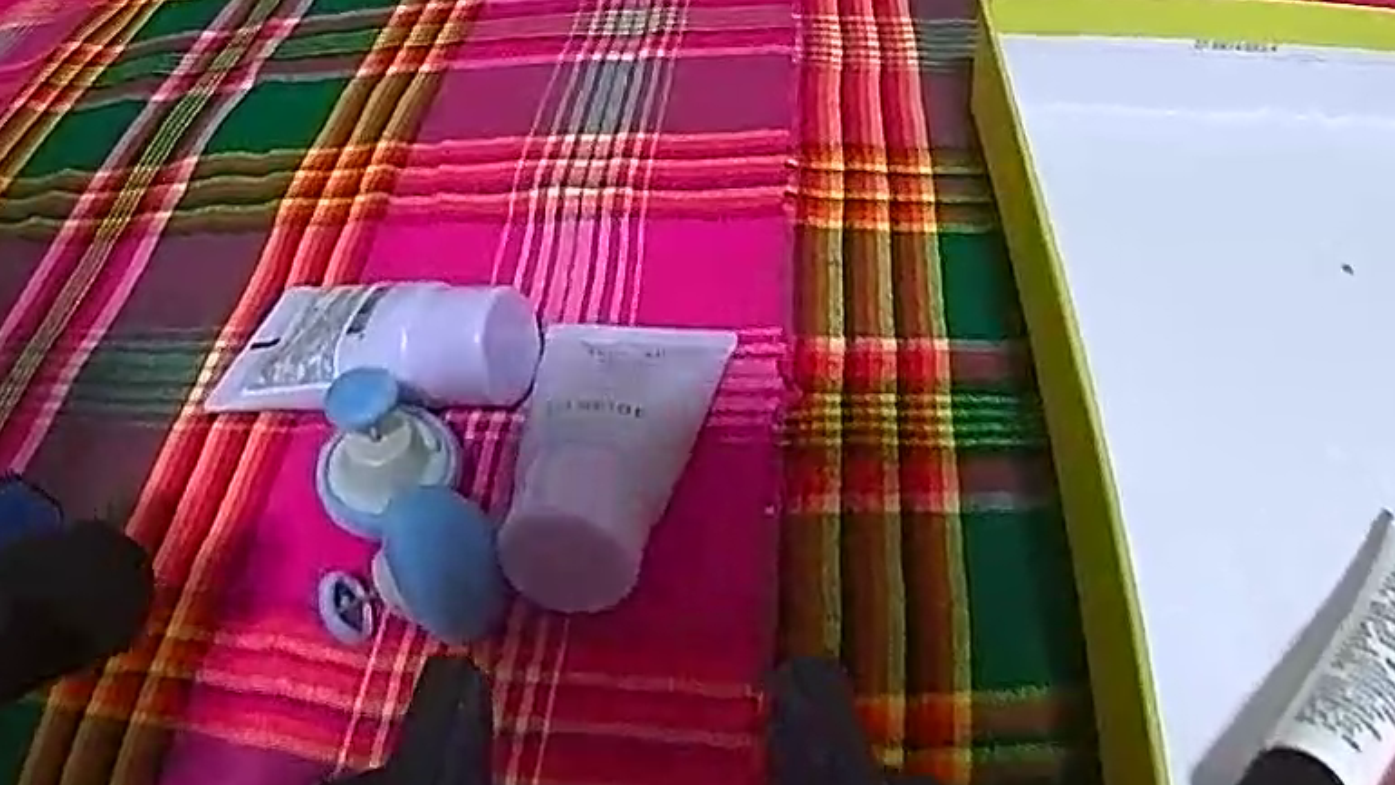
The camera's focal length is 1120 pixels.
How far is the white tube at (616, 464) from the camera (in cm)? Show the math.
Actual size ≈ 2.6 cm
Edge pixels: (522, 440), (676, 480)
Apparent size = √((676 - 522)² + (480 - 440)²) = 159 px
Depth = focal length · actual size / apparent size = 1120 · 2.6 / 159 = 18.3 cm
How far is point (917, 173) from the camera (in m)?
0.250
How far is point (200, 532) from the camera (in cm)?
20.5
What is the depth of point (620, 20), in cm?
31.6
